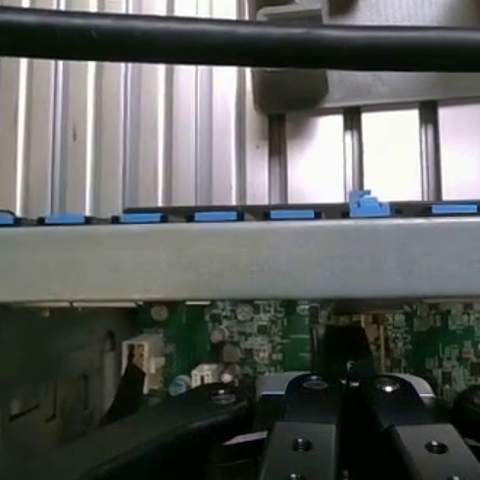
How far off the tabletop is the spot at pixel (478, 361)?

2.1 cm

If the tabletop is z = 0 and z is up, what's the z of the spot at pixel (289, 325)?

1.9 cm

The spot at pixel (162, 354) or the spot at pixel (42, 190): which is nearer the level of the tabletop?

the spot at pixel (42, 190)

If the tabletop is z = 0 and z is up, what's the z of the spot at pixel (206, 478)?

19.2 cm

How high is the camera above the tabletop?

29.6 cm

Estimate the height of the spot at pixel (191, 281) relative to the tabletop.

17.3 cm

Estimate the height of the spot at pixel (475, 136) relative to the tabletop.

0.0 cm

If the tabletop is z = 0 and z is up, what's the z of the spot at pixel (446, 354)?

2.1 cm

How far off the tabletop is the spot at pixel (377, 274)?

17.3 cm

